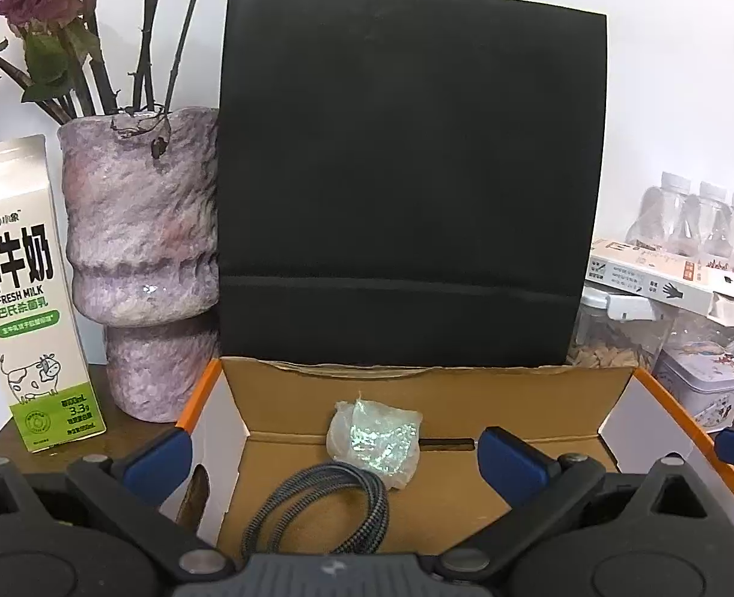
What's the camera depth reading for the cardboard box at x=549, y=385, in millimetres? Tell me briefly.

Close to 312mm.

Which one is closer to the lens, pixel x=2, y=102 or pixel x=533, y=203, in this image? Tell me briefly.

Pixel x=533, y=203 sits closer.

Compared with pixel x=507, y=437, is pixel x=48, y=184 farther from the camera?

yes

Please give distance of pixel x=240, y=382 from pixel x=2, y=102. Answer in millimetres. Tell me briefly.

About 396mm apart.

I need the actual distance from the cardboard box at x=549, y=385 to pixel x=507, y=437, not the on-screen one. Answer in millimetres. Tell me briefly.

Best guess: 209mm.

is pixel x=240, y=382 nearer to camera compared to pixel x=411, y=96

no

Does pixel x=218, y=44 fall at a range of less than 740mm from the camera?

yes

